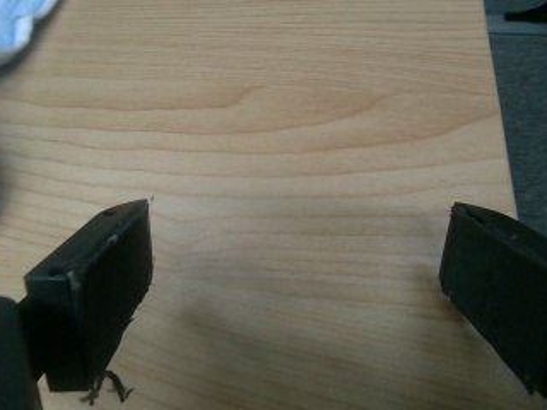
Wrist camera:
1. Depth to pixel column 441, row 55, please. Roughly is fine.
The depth is 16 centimeters.
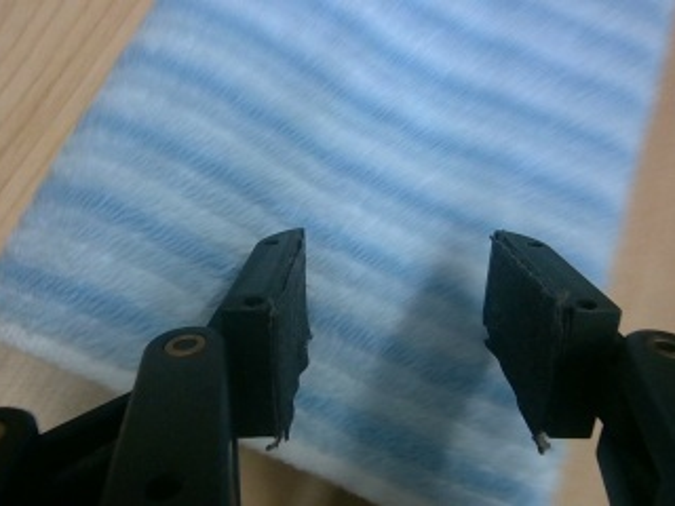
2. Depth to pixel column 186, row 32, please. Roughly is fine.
The depth is 14 centimeters.
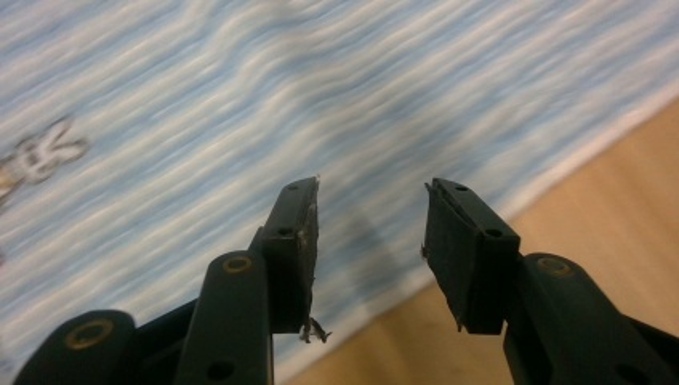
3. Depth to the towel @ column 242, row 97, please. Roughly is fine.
The depth is 15 centimeters.
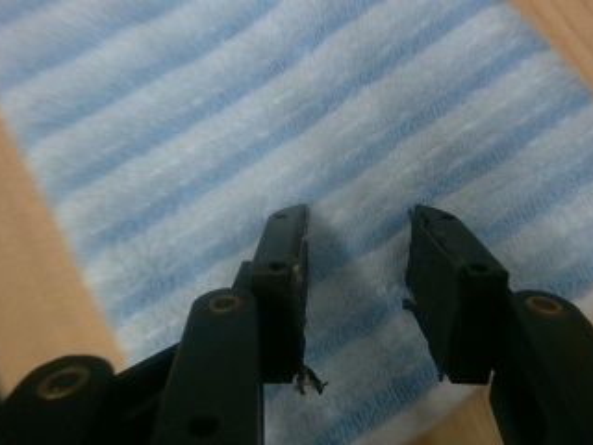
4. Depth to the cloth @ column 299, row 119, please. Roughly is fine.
The depth is 14 centimeters.
